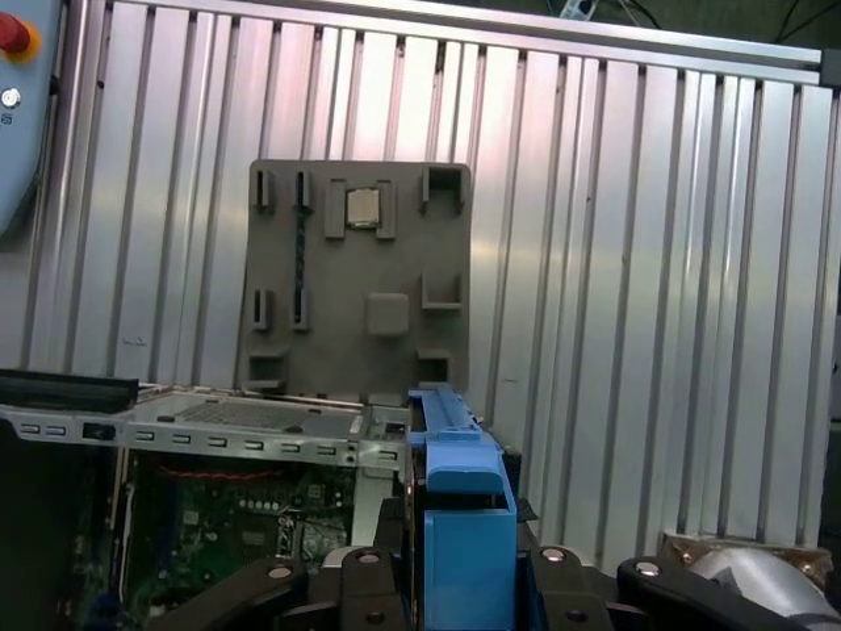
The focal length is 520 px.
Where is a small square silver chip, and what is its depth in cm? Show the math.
Position in the image: (364, 208)
Endpoints: (362, 188), (362, 228)
Size in pixels = 228 − 188 = 40 px
Actual size ≈ 3.6 cm
Distance = focal length × actual size / size in pixels = 520 × 3.6 / 40 = 46.8 cm
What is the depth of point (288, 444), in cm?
31.8
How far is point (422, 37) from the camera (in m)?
0.50
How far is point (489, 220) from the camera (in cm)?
50.2
